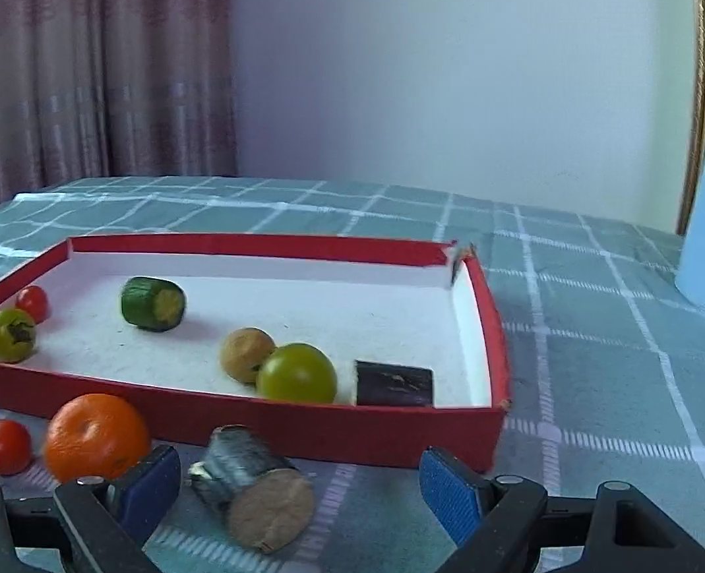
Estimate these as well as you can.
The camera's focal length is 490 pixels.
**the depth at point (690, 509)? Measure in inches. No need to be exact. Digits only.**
7

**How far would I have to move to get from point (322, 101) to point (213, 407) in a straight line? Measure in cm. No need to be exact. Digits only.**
122

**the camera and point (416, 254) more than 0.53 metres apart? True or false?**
False

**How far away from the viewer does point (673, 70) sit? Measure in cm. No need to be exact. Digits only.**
81

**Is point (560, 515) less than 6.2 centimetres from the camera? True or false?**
False

